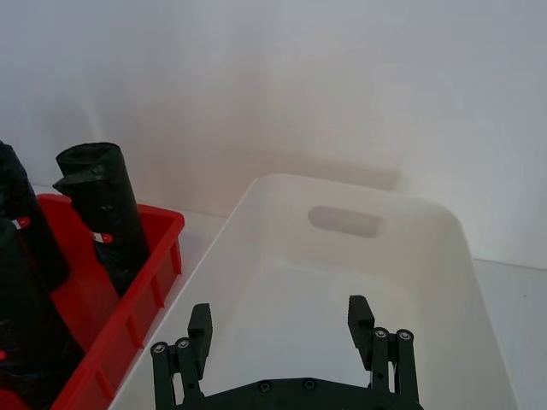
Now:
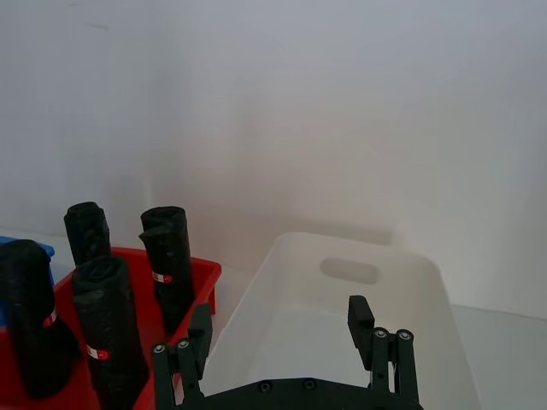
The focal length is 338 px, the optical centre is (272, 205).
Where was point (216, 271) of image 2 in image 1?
[177, 223]
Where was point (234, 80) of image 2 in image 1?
out of view
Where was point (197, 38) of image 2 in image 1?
out of view
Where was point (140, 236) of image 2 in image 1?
[56, 185]
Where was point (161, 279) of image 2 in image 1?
[100, 239]
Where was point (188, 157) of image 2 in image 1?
[138, 75]
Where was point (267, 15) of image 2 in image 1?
out of view
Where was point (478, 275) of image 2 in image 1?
[502, 225]
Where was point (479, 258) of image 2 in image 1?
[507, 205]
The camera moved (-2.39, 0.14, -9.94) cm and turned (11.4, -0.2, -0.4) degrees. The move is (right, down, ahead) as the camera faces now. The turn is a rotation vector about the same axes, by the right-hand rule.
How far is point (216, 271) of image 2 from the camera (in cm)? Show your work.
Same point in image 1: (177, 223)
Lens distortion: small
With the camera's turn undone = (177, 223) rotated by (-11.4, 0.2, 0.4) degrees = (175, 291)
Disparity in x = 175 - 216 = -41 px
Pixels from centre = 175 - 272 = -97 px
Depth = (focal length * move right - pixels from centre * move ahead) / disparity = (338 * (-2.39) - (-97) * (-9.94)) / (-41) = (-807.82 - 964.18) / (-41) = -1772 / (-41) = 43.2 cm
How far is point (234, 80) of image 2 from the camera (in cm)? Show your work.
Same point in image 1: out of view, so can't triangulate
Depth by eye ~ 43.5 cm
